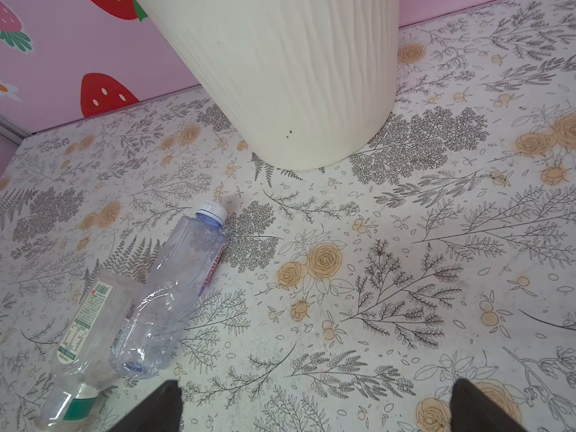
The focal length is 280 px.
Would a block dropped immediately to the image-right of the green-white label seen at (x=69, y=347) crowd the space between the green-white label seen at (x=69, y=347) and the white cap seen at (x=212, y=210)? Answer: yes
Calling sorted(objects, key=lambda o: o.y) on pixel coordinates with y pointing down, which is first, the white cap seen at (x=212, y=210) or the green-white label seen at (x=69, y=347)? Answer: the white cap
To help someone find the green-white label seen at (x=69, y=347), should I tell them to look right of the white cap seen at (x=212, y=210) in the image? Answer: no
